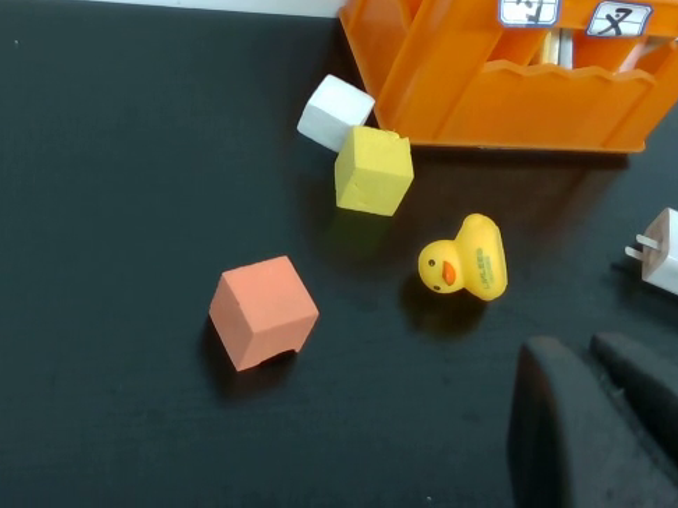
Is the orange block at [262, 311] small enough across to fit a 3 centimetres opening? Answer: No.
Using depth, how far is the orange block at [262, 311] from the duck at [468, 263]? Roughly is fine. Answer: ~14 centimetres.
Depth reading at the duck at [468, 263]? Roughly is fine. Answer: ~48 centimetres.
